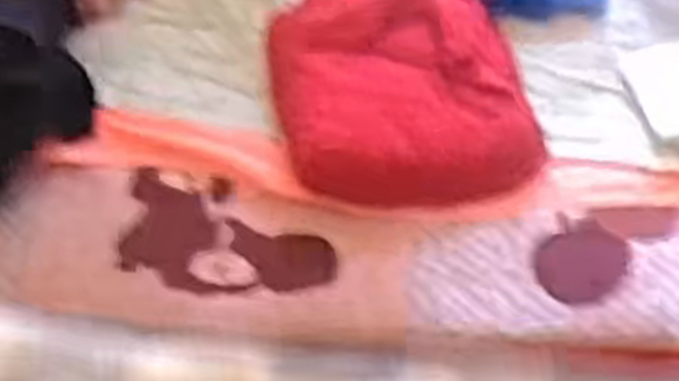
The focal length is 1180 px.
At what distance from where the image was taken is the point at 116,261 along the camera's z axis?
3.660 ft

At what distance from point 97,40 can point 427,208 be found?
394 mm

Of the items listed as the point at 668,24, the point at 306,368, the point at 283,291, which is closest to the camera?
the point at 306,368

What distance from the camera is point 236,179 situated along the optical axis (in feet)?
3.783

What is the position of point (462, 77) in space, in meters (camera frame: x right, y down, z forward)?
(0.119, -0.110, 1.146)

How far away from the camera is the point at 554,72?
122.8 centimetres

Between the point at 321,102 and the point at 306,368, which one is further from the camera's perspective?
the point at 321,102

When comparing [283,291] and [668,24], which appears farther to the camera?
[668,24]

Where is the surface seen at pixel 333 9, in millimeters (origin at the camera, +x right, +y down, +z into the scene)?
(-6, -186, 1200)

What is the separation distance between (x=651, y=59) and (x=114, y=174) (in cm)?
55.8

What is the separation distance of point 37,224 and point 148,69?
0.202 m

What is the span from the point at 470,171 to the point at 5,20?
18.91 inches

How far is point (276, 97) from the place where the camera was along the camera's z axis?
3.864 feet

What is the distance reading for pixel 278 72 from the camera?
1191 mm

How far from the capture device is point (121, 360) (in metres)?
0.341

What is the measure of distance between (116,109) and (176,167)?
9.6 centimetres

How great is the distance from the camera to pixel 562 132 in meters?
1.196

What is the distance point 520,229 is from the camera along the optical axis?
1.108 metres

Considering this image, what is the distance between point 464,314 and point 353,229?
0.417 ft

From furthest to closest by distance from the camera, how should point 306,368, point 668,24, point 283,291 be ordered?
point 668,24 → point 283,291 → point 306,368

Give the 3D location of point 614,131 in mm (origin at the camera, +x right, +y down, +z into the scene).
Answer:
(275, -60, 1191)

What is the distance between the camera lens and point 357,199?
110.5 centimetres
